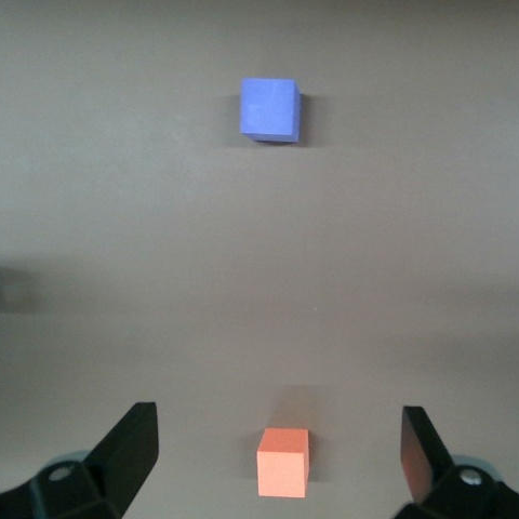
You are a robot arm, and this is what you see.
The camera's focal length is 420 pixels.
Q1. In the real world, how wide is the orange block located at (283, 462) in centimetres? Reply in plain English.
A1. My estimate is 6.8 centimetres.

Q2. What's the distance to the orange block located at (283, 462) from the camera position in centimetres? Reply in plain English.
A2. Somewhere near 52.8 centimetres.

